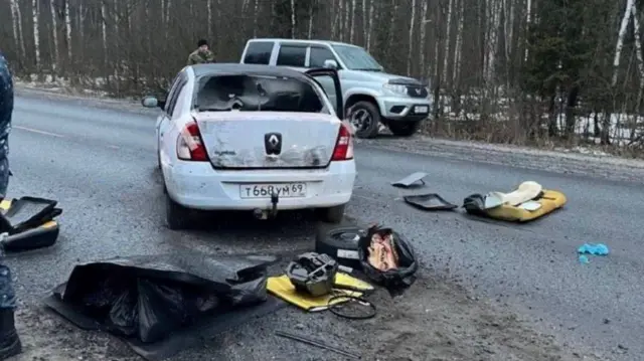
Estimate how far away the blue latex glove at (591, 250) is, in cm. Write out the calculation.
Opposite edges: (577, 249), (608, 249)
Actual size ~ 29.5 cm
Apparent size = 608 - 577 = 31 px
Focal length ~ 680 px
Distance from the camera = focal length * actual size / apparent size = 680 * 29.5 / 31 = 647.1 cm
